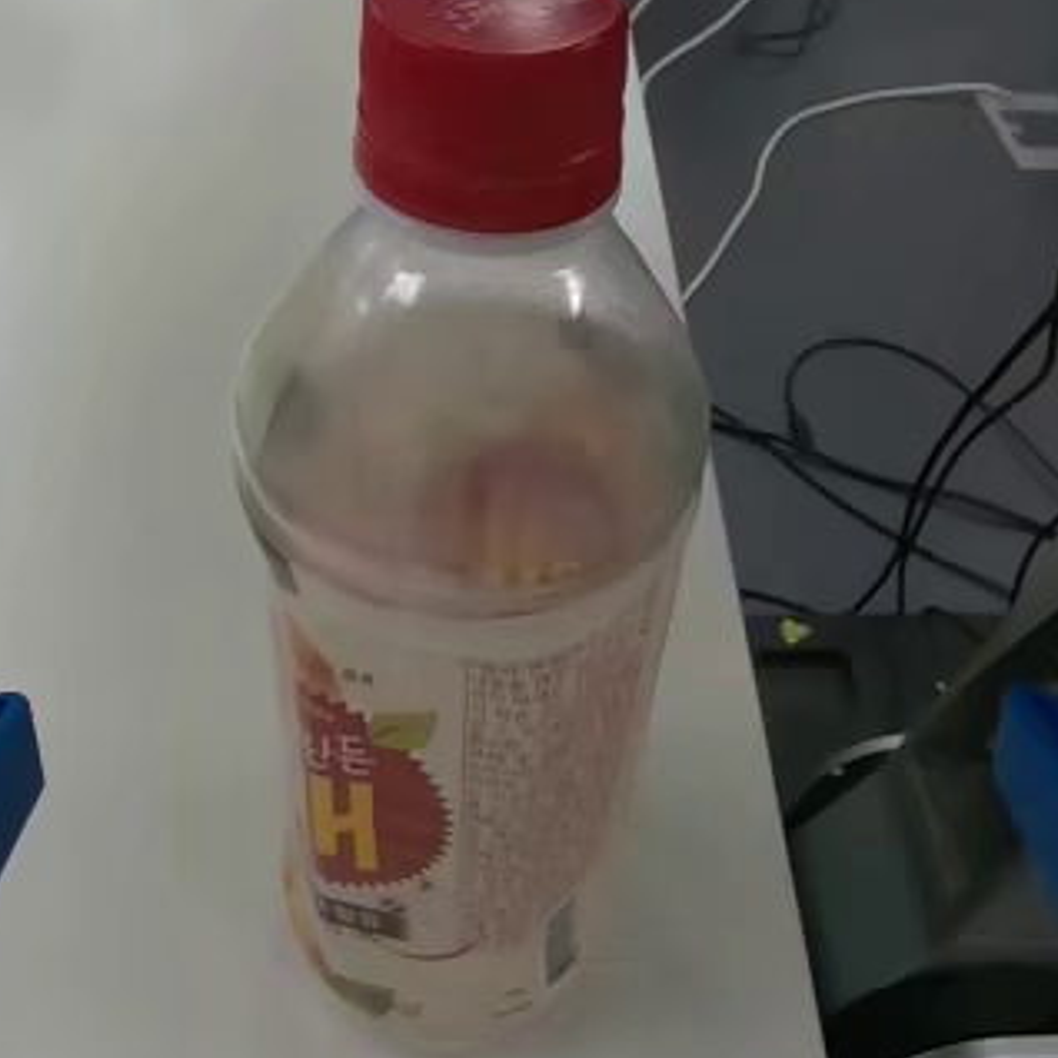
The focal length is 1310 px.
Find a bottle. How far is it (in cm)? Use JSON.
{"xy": [474, 470], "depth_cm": 16.2}
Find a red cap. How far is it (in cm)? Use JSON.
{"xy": [467, 88], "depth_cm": 13.8}
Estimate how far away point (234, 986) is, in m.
0.27
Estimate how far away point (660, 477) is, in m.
0.17
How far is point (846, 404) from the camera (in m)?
1.53
